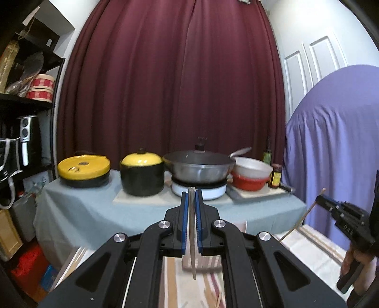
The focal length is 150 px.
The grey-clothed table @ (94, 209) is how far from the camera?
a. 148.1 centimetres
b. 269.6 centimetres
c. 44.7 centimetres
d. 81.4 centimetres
c
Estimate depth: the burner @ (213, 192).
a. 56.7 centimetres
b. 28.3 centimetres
a
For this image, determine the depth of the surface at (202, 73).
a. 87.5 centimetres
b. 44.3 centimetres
a
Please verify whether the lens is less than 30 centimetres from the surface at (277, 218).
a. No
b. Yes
a
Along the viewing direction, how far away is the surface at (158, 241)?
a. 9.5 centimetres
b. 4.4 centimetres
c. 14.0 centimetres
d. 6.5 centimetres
d
